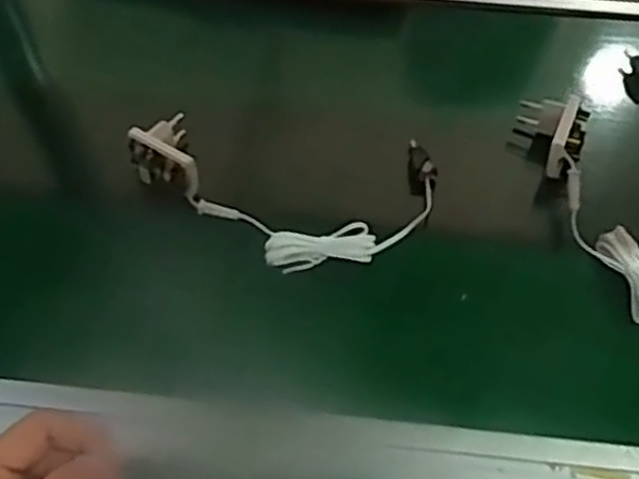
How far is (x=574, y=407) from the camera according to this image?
762mm

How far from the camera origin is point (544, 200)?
2.006ft

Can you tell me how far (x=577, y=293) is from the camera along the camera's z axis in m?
0.77

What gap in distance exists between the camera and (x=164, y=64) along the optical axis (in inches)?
35.94

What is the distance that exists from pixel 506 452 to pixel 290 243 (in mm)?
201

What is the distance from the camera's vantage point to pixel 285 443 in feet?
1.63

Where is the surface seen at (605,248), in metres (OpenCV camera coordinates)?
(0.208, 0.006, 0.548)

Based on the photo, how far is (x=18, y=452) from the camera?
378 mm

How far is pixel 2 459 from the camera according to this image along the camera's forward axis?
373mm

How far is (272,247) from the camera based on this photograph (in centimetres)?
54.2

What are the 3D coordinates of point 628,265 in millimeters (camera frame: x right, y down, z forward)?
(218, 18, 530)

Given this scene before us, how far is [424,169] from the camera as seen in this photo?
1.929ft

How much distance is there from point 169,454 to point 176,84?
0.55m

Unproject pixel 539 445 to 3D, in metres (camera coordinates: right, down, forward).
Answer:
(0.139, 0.129, 0.477)
